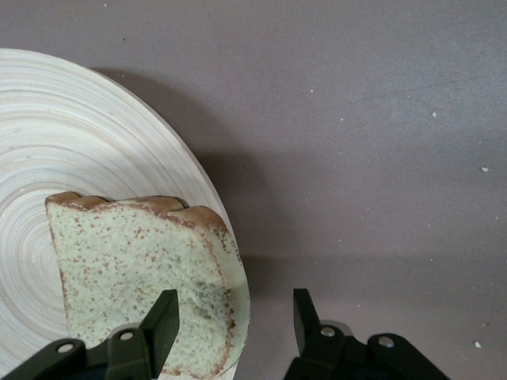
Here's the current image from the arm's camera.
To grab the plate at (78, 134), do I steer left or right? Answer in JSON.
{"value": "left"}
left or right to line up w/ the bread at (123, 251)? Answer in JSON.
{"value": "left"}
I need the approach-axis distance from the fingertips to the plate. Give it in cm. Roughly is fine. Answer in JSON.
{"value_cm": 4}
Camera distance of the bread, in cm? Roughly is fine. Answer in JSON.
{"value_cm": 19}
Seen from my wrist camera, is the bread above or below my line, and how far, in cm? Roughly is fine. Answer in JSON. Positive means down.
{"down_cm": -2}
